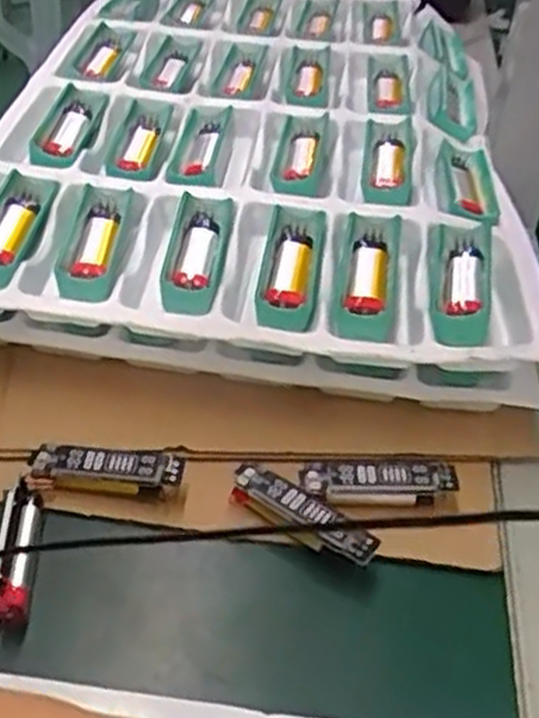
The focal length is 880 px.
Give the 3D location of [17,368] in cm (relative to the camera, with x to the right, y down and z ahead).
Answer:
(-12.8, 0.5, 44.1)

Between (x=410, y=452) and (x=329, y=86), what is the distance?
0.318 metres

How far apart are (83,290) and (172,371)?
61mm

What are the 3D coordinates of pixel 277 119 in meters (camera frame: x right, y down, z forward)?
(0.005, -0.154, 0.561)

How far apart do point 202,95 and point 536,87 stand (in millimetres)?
223

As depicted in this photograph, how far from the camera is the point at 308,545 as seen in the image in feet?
1.249

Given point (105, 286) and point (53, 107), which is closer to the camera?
point (105, 286)

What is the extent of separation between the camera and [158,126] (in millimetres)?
557

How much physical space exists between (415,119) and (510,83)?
0.332ft

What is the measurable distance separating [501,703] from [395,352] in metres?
0.150

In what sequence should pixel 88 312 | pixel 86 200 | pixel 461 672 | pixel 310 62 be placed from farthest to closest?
pixel 310 62
pixel 86 200
pixel 88 312
pixel 461 672

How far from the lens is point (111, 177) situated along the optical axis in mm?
489

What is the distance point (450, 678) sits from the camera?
0.369 metres

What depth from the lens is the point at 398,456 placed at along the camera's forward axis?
413mm

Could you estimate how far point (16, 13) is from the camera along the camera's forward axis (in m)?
2.149

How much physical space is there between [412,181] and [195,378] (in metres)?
0.176

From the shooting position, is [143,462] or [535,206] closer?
[143,462]

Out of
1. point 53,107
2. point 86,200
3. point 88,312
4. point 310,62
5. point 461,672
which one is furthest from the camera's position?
point 310,62

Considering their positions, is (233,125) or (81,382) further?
(233,125)

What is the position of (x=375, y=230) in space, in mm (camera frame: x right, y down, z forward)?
(56, -69, 470)

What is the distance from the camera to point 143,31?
24.93 inches

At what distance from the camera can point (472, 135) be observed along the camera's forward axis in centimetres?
57.9

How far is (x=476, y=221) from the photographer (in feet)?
1.608
